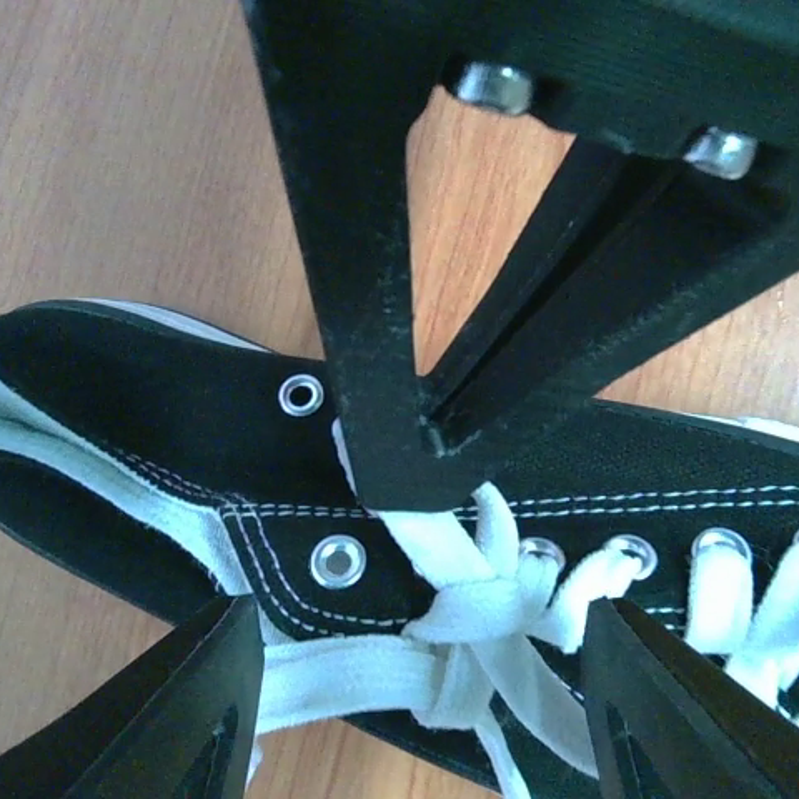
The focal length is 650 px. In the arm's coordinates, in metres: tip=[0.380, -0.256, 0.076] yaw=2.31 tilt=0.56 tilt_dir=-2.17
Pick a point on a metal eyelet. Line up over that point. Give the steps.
Metal eyelet: pixel (337, 561)
Going straight down, the gripper lands at: (426, 631)
Gap right in the picture ≈ -0.017 m
Gap up in the picture ≈ 0.008 m
Picture right, in the arm's axes = (cos(yaw), sin(yaw)) = (cos(2.31), sin(2.31)) = (-0.674, 0.739)
Picture up, in the arm's axes = (-sin(yaw), cos(yaw)) = (-0.739, -0.674)
Move = gap right × picture right + gap up × picture up = -0.017 × (-0.674, 0.739) + 0.008 × (-0.739, -0.674) = (0.006, -0.018) m
New position = tip + move = (0.380, -0.256) + (0.006, -0.018) = (0.386, -0.274) m
Distance to move = √(0.006² + (-0.018)²) = 0.019 m
Lined up already (within 0.02 m)? 0.019 < 0.02, so yes
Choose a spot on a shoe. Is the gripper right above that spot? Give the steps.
Shoe: pixel (152, 450)
Going straight down, the gripper lands at: (426, 631)
Gap right in the picture ≈ -0.059 m
Gap up in the picture ≈ 0.029 m
Picture right, in the arm's axes = (cos(yaw), sin(yaw)) = (cos(2.31), sin(2.31)) = (-0.674, 0.739)
Picture up, in the arm's axes = (-sin(yaw), cos(yaw)) = (-0.739, -0.674)
Move = gap right × picture right + gap up × picture up = -0.059 × (-0.674, 0.739) + 0.029 × (-0.739, -0.674) = (0.018, -0.063) m
New position = tip + move = (0.380, -0.256) + (0.018, -0.063) = (0.398, -0.319) m
Distance to move = √(0.018² + (-0.063)²) = 0.066 m
Lined up (within 0.02 m)? 0.066 ≥ 0.02, so no
